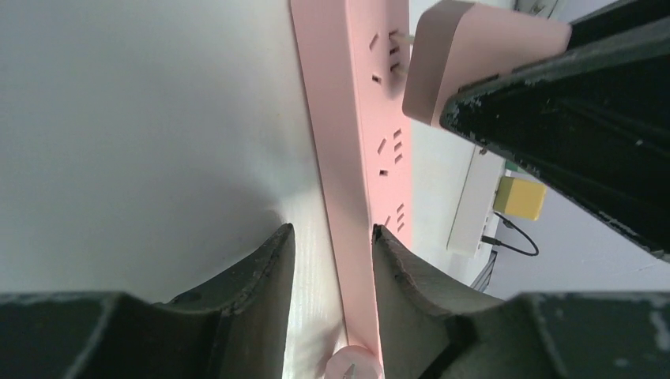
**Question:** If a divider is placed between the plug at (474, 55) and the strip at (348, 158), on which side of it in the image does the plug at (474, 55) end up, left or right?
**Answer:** Right

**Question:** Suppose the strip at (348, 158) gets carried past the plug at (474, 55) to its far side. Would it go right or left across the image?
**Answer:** Right

